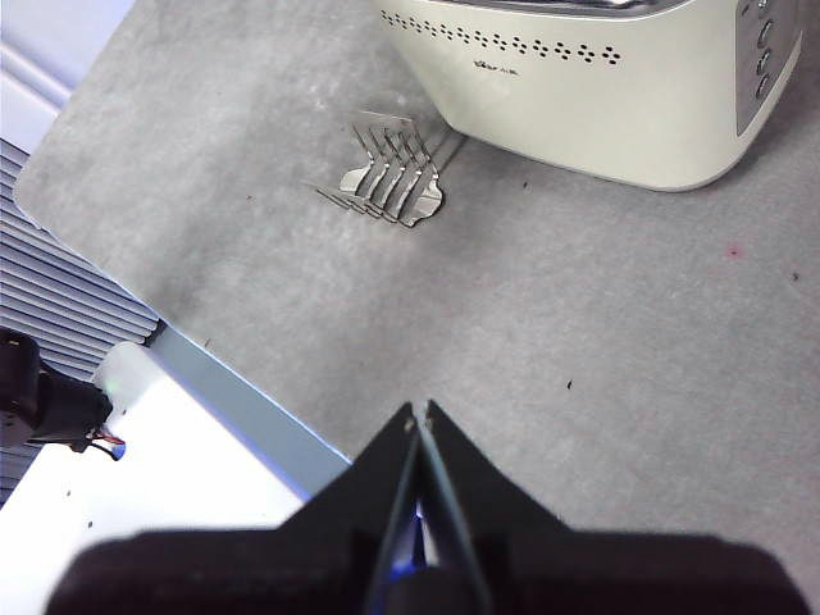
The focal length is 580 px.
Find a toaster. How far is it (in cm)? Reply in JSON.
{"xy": [602, 104], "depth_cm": 32.9}
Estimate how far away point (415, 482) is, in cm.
10.8
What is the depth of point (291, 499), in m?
0.463
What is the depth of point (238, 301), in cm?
56.2
